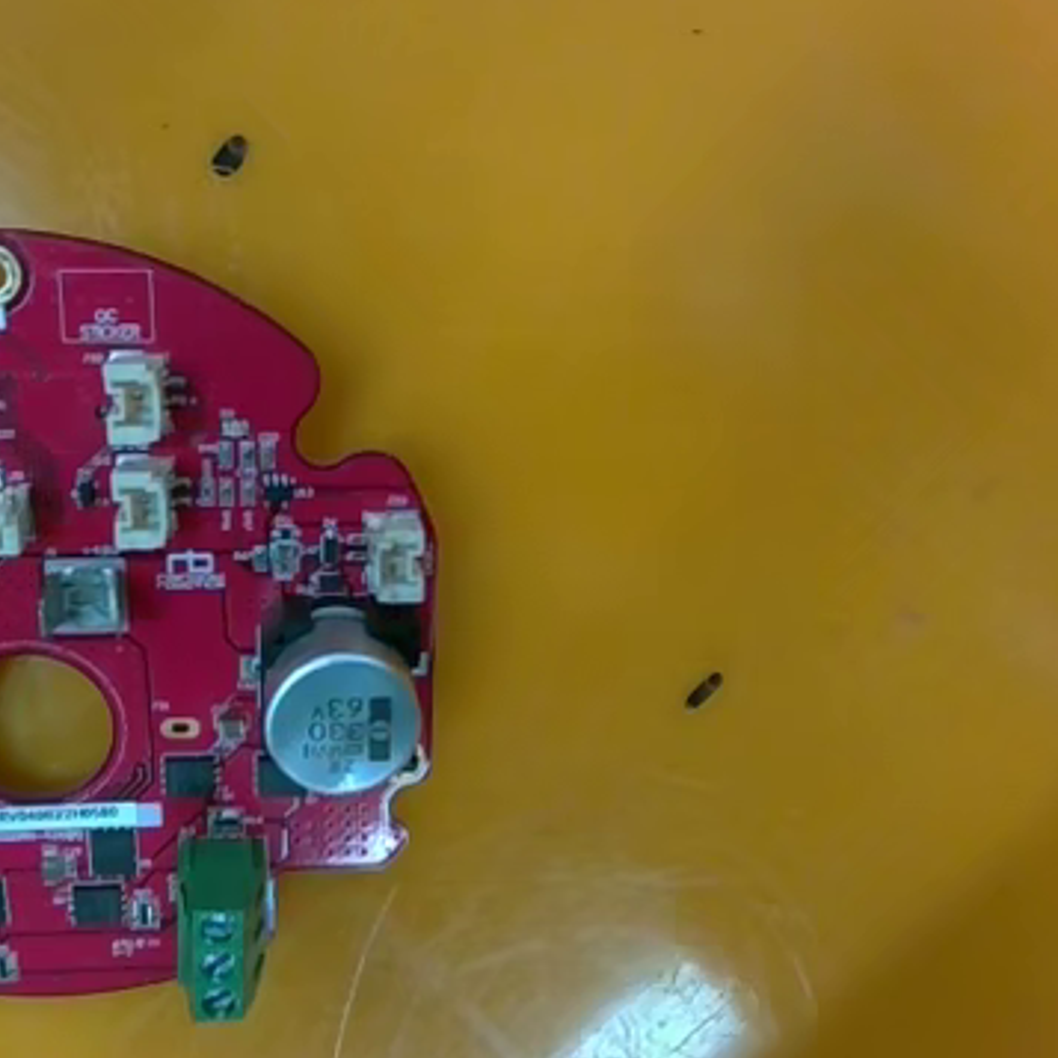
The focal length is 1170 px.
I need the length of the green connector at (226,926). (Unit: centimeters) Approx. 2.0 cm.
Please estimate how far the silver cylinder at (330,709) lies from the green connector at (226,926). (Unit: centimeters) Approx. 2.9 cm.
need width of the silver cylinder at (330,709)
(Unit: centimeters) Approx. 1.6 cm.
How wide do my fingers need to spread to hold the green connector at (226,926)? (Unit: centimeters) Approx. 1.0 cm.
